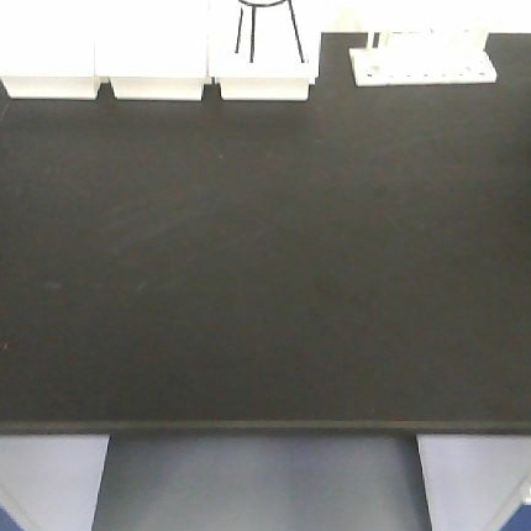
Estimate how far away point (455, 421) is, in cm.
57.9
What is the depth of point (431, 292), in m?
0.679
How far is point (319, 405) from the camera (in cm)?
58.9
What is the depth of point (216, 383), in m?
0.603
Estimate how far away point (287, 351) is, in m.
0.632
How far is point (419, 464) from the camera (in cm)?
134.8
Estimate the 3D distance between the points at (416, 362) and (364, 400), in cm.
7.0
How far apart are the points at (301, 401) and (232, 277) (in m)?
0.181
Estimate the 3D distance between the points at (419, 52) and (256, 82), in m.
0.266
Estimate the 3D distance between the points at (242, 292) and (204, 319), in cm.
5.7
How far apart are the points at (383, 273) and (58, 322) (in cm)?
35.9
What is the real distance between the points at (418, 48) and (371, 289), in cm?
46.8
